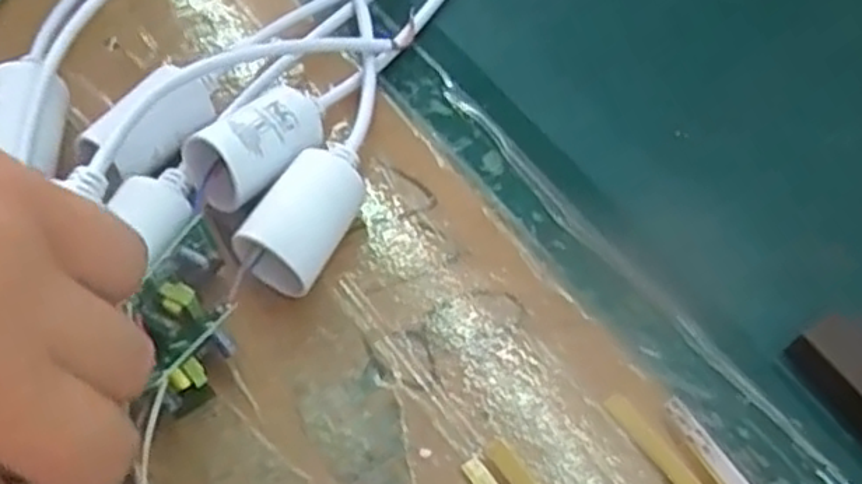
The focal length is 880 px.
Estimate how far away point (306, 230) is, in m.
0.288
